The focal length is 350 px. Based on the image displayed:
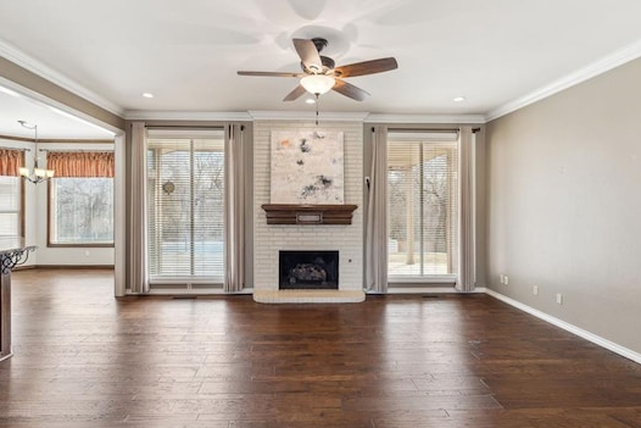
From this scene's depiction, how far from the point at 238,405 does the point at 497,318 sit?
10.9 ft

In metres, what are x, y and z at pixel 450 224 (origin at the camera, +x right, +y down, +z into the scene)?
(2.08, 0.17, 5.71)

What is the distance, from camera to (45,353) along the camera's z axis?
10.7ft

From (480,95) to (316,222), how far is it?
280 cm

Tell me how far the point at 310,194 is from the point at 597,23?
363cm

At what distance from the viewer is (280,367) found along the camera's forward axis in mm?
2986

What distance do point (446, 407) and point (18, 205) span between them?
28.8 ft

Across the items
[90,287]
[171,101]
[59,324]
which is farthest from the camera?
[90,287]

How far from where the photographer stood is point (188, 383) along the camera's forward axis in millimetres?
2718

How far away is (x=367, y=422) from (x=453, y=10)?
2.87 m

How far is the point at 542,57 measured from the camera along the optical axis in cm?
340

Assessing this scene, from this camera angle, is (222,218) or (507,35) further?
(222,218)

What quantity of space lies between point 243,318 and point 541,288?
3685 millimetres

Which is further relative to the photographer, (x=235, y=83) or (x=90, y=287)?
(x=90, y=287)

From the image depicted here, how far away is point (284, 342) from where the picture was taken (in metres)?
3.57

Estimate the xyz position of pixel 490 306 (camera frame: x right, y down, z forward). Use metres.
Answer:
(2.32, 1.26, 4.88)

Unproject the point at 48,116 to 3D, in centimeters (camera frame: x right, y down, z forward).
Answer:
(-442, -158, 564)

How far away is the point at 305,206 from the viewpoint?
5.21 meters

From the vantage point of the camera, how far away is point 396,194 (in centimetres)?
565

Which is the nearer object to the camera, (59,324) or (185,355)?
(185,355)

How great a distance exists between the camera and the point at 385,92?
14.4ft

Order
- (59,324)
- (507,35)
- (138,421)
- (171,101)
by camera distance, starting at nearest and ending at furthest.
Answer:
1. (138,421)
2. (507,35)
3. (59,324)
4. (171,101)

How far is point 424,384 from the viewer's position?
272 cm
